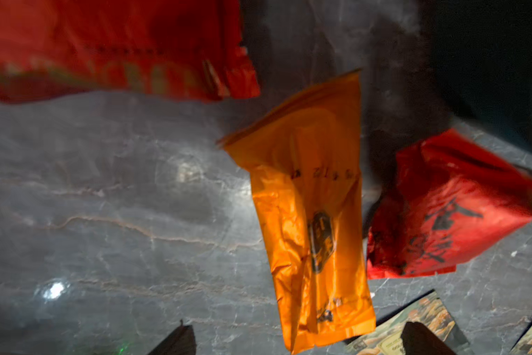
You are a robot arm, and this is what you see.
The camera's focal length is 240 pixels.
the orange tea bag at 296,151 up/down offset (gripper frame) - Up: 0.06 meters.
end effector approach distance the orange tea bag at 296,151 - 0.02 meters.
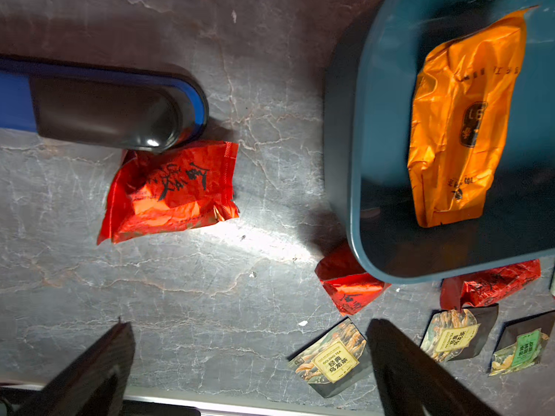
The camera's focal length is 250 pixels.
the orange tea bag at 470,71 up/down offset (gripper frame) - Up: 0.08 meters.
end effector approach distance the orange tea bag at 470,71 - 0.11 meters.
